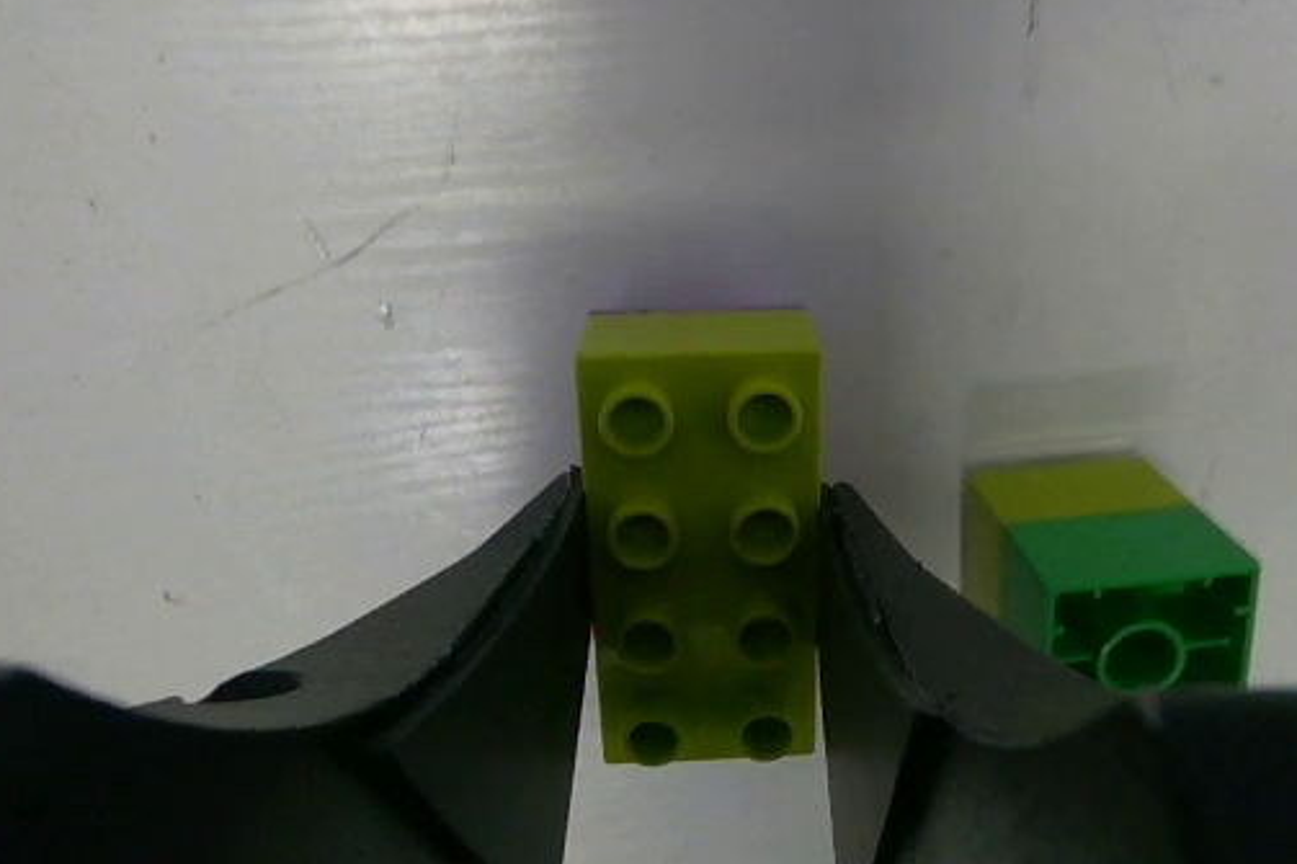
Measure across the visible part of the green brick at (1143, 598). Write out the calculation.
Physical size ≈ 3.6 cm
Endpoints: (1001, 598), (1254, 598)
Size in the image = 1254 − 1001 = 253 px
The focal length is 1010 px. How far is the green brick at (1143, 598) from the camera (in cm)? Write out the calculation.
Depth = focal length × physical size / size in the image = 1010 × 3.6 / 253 = 14.4 cm
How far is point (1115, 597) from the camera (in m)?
0.14
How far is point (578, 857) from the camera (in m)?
0.20
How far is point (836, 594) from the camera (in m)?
0.11
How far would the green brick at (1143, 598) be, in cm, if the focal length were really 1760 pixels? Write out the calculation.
Depth = focal length × physical size / size in the image = 1760 × 3.6 / 253 = 25.0 cm
